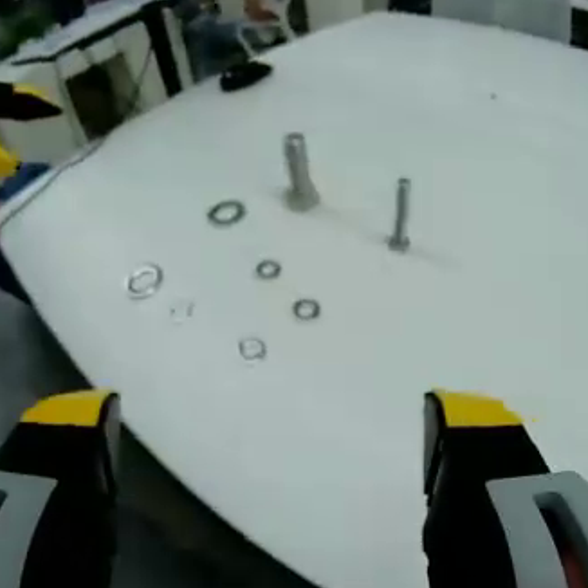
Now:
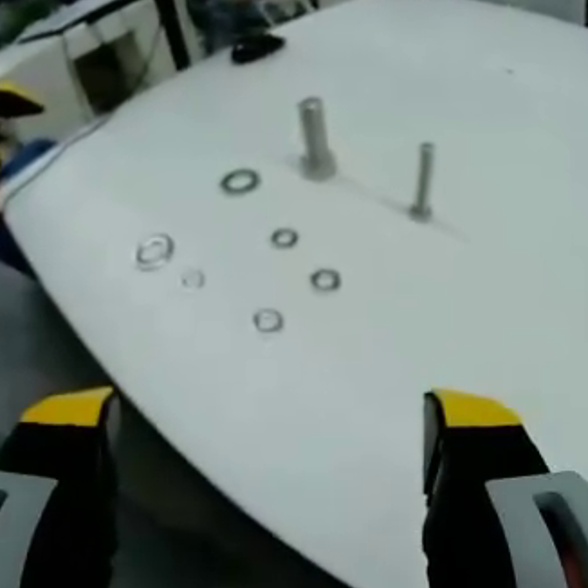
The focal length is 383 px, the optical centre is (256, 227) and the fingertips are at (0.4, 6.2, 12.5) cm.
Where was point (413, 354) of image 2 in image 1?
[394, 378]
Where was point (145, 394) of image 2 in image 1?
[138, 418]
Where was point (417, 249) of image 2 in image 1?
[399, 279]
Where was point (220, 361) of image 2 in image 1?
[209, 387]
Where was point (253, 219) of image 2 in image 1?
[239, 250]
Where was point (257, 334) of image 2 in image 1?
[243, 361]
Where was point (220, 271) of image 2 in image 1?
[208, 301]
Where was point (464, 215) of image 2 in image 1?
[447, 242]
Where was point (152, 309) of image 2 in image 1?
[142, 337]
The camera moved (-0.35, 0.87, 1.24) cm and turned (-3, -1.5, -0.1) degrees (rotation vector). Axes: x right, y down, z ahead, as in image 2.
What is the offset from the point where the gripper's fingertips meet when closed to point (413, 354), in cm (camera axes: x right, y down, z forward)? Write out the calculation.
In image 1: (394, 378)
Lens distortion: too large to triangulate
Depth by eye ≈ 19.4 cm
Right of the camera ≈ 8.8 cm
Down from the camera ≈ 7.1 cm
Offset = (right, down, depth) − fingertips = (8.8, 7.1, 19.4) − (0.4, 6.2, 12.5) = (8.4, 0.9, 6.9) cm
If I closed now, would that point be between the fingertips? no
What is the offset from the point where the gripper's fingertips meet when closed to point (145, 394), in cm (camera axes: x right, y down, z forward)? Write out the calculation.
In image 1: (138, 418)
Lens distortion: too large to triangulate
Depth by eye ≈ 20.7 cm
Right of the camera ≈ -6.7 cm
Down from the camera ≈ 9.9 cm
Offset = (right, down, depth) − fingertips = (-6.7, 9.9, 20.7) − (0.4, 6.2, 12.5) = (-7.1, 3.7, 8.2) cm
If I closed now, would that point be between the fingertips? no
